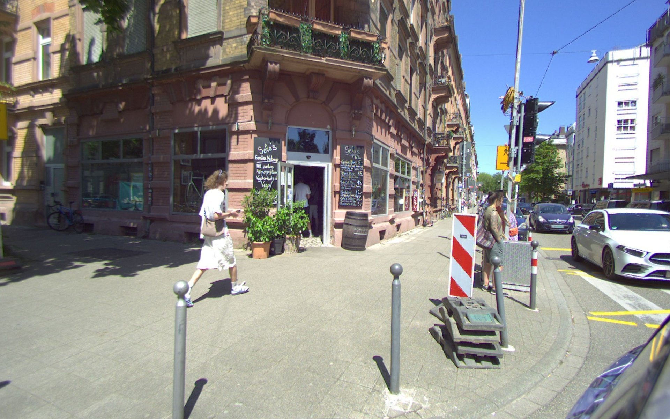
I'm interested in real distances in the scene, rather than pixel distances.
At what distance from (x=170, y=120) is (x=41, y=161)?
6798 millimetres

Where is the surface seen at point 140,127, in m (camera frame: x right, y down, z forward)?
(-5.39, -2.13, 9.82)

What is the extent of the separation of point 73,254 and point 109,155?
4065mm

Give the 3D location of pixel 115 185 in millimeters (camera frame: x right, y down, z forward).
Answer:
(-6624, -594, 10661)

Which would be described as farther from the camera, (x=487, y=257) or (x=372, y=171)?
(x=372, y=171)

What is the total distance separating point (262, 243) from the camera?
756 centimetres

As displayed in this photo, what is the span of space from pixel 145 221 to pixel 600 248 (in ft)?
36.9

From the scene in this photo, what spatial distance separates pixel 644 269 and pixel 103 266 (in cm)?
1002

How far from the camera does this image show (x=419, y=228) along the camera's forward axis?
16119 millimetres

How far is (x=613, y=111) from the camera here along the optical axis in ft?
134

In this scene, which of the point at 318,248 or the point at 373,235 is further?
the point at 373,235

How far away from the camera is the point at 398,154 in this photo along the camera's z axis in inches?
564

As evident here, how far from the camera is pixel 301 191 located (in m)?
10.1

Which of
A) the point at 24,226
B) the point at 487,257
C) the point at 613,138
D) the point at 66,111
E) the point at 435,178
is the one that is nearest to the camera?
the point at 487,257

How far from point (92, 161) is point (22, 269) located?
555 cm

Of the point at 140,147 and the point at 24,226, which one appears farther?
the point at 24,226

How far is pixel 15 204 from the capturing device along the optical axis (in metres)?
12.9

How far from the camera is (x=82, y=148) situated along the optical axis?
11.8 metres

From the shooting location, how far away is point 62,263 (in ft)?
22.1

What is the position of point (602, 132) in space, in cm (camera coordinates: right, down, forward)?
(3359, -865, 4274)

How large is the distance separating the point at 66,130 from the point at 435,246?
12.6 metres

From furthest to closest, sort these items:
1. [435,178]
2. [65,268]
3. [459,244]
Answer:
[435,178]
[65,268]
[459,244]

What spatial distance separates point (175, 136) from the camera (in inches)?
394
